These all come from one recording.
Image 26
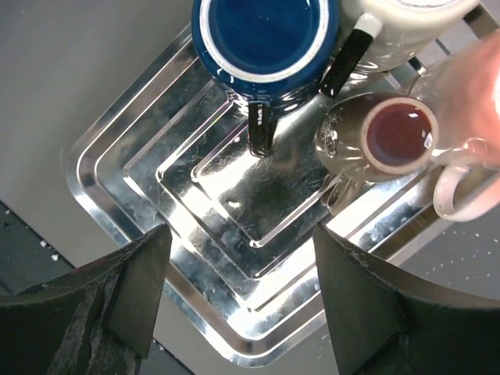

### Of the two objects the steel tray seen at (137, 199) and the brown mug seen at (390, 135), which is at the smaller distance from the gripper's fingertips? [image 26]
brown mug

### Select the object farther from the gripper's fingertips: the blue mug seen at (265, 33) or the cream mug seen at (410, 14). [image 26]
cream mug

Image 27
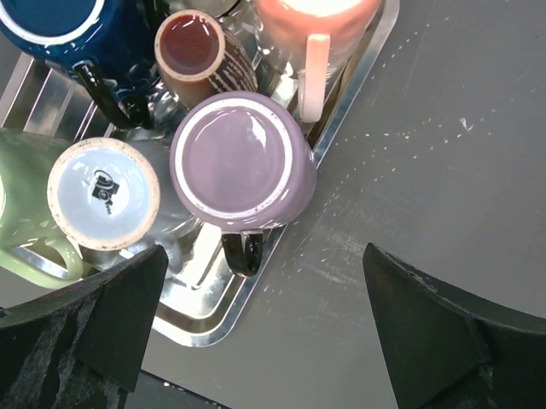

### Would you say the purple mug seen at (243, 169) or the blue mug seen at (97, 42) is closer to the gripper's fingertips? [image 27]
purple mug

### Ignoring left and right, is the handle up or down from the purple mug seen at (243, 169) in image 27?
up

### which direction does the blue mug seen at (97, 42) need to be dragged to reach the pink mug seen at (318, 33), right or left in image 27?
right

